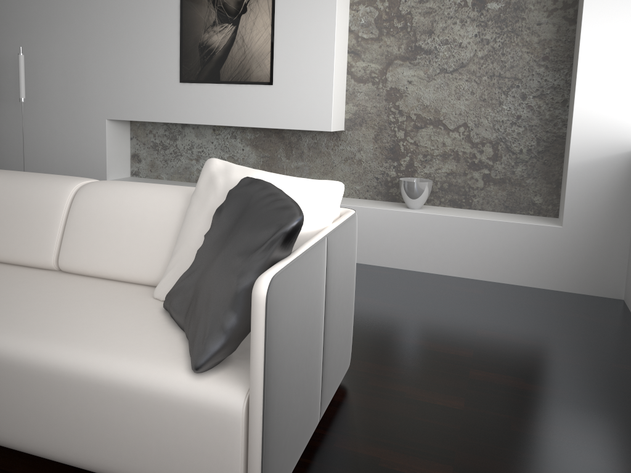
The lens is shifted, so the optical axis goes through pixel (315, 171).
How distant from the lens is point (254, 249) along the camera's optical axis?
139 cm

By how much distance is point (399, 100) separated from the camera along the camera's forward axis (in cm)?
371

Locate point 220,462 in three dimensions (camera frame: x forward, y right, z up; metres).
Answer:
(1.29, -0.22, -0.69)

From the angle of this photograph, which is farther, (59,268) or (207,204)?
(59,268)

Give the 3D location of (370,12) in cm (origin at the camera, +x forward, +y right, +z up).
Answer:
(372, 38, 109)

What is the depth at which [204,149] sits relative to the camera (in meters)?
4.28

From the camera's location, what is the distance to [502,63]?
3.46 m

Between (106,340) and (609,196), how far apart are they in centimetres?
277

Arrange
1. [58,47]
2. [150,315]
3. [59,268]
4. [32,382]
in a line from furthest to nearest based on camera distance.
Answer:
1. [58,47]
2. [59,268]
3. [150,315]
4. [32,382]

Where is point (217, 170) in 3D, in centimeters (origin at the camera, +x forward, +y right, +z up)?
(194, -35, 0)

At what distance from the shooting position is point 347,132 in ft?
12.7

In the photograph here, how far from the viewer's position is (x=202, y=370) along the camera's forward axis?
132 cm

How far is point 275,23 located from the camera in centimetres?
367

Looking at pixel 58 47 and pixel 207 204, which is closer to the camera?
pixel 207 204

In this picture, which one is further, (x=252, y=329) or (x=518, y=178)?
(x=518, y=178)

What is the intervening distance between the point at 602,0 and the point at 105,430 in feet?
10.2

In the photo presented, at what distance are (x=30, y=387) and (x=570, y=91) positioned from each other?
3.17m

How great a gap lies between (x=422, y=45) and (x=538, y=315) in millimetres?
1831

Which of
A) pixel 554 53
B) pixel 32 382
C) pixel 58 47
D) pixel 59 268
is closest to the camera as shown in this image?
pixel 32 382

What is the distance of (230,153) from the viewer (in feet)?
13.8

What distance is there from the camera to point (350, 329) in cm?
201

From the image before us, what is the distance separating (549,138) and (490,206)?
560 mm

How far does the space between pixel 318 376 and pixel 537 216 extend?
2.34 meters
